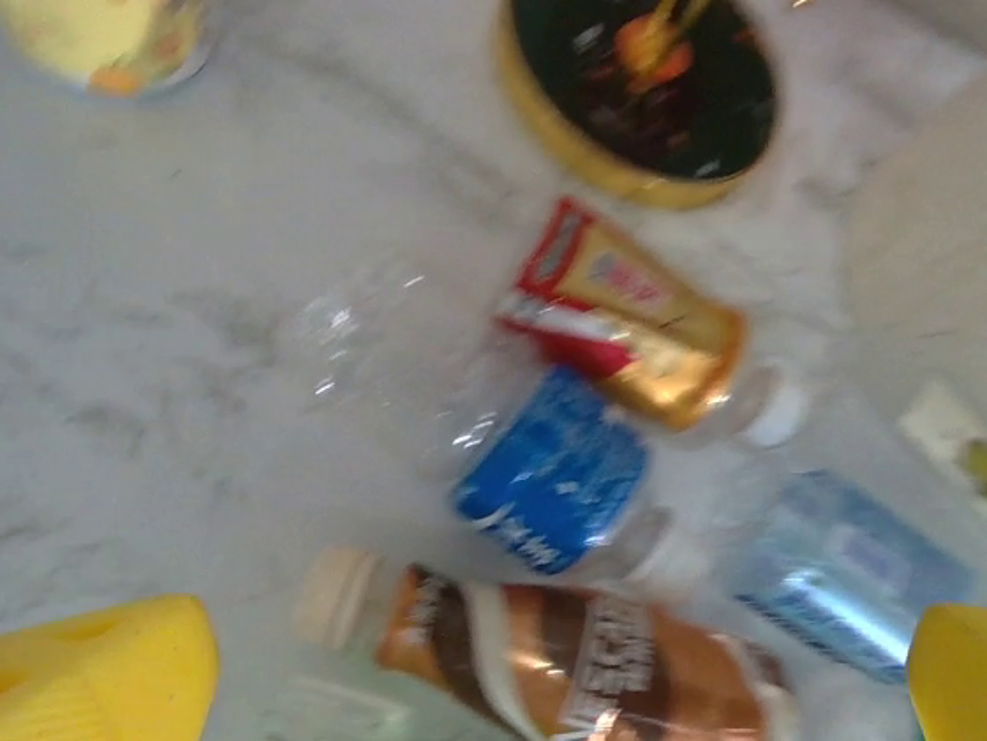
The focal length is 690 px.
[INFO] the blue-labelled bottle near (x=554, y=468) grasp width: 60 millimetres
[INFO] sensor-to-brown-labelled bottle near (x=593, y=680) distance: 210 millimetres
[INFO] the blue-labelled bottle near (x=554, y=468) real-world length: 175 millimetres
